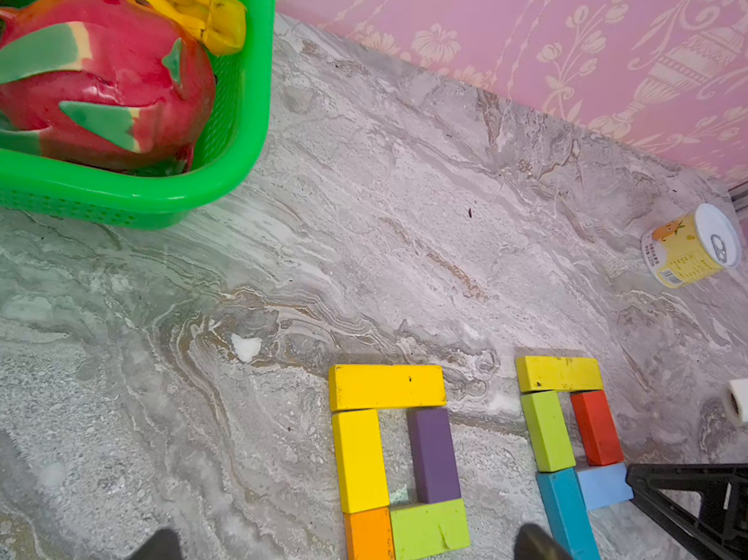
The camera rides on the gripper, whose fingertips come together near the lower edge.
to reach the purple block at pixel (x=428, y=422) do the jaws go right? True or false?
true

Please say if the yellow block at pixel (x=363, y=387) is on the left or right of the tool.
right

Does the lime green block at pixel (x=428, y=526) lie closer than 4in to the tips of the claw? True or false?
false

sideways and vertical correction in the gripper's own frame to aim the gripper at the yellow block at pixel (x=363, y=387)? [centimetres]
right by 1.1cm; down by 8.8cm

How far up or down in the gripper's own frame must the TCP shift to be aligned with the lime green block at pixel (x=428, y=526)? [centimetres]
down by 16.1cm

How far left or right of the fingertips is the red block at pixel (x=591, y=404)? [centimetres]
right by 22.2cm

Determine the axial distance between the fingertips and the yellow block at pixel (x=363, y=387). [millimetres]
177mm

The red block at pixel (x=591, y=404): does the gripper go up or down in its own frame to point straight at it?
down

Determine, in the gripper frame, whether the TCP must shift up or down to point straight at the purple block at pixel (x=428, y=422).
down

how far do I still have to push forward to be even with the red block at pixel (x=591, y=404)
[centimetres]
23.6cm

